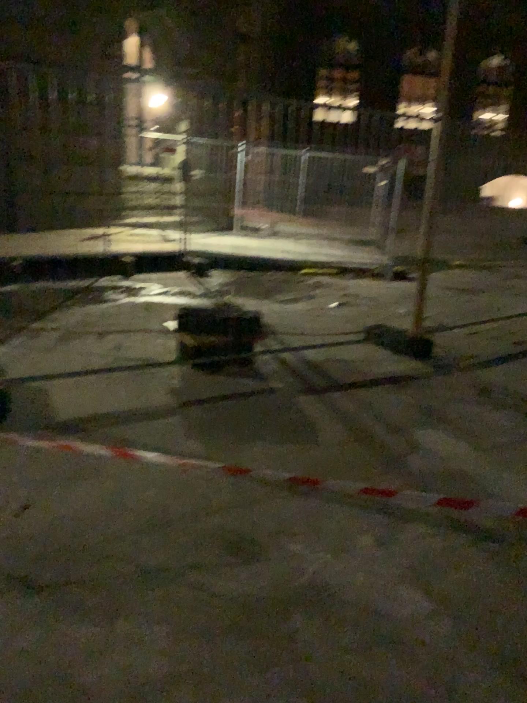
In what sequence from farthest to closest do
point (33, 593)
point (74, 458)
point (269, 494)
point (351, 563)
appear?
point (74, 458), point (269, 494), point (351, 563), point (33, 593)

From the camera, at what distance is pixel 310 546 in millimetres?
2289

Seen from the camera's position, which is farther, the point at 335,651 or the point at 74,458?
the point at 74,458

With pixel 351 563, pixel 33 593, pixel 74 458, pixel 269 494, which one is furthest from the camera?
pixel 74 458

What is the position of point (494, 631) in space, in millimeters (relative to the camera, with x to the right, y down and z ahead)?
(753, 935, 1898)

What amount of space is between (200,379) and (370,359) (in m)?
1.43

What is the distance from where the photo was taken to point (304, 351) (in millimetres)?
4766

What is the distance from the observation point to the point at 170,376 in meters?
4.09

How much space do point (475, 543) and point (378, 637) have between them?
28.2 inches

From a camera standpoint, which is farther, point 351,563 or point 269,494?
point 269,494

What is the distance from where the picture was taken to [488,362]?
15.6 ft

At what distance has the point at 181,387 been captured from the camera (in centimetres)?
392

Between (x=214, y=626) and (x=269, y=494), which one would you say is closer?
(x=214, y=626)

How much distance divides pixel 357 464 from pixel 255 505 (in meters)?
0.66

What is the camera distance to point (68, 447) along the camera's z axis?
300cm

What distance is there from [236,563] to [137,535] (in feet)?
1.40

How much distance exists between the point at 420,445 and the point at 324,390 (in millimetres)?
914

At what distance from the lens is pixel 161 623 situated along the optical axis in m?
1.86

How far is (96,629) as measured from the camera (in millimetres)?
1827

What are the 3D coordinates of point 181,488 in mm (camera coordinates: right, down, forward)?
(-373, 665, 2678)

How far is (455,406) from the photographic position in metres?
3.83

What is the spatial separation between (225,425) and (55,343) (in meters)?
2.01

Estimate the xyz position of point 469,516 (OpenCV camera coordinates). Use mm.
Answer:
(892, 743, 2518)
